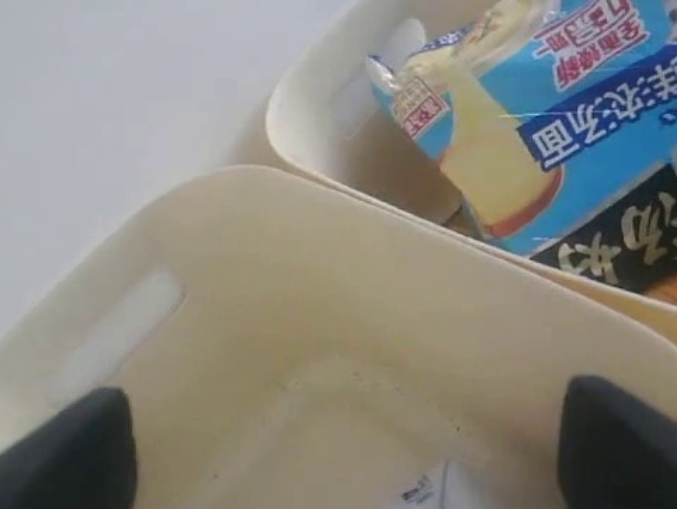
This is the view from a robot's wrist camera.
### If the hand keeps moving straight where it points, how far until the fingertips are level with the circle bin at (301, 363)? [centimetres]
roughly 23.2 centimetres

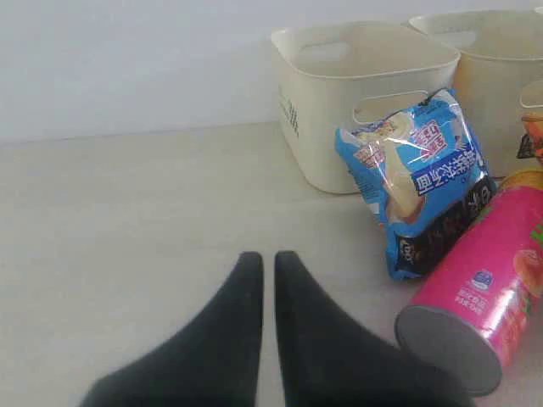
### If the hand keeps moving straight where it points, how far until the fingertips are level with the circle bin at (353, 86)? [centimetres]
roughly 30.3 centimetres

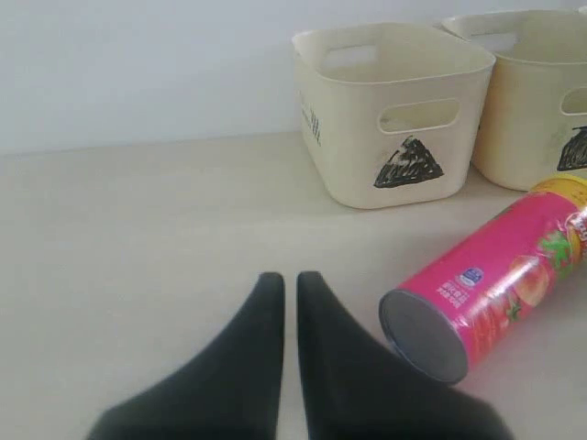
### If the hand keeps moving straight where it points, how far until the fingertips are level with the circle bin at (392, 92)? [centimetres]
roughly 30.3 centimetres

